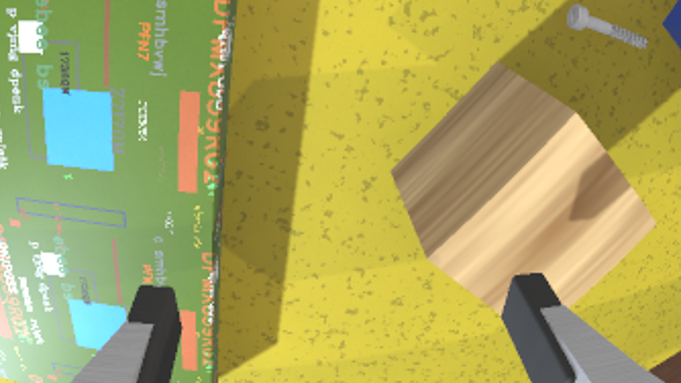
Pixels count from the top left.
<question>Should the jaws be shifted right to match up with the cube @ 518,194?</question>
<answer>Yes.</answer>
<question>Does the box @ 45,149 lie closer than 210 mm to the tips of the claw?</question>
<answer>Yes.</answer>
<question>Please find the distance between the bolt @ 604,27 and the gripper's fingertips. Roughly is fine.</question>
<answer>11 cm.</answer>
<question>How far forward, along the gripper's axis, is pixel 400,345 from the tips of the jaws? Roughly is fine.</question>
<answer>6 cm.</answer>
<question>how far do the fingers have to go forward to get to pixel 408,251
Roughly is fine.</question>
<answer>6 cm.</answer>
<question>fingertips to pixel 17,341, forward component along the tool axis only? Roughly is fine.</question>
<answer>4 cm.</answer>
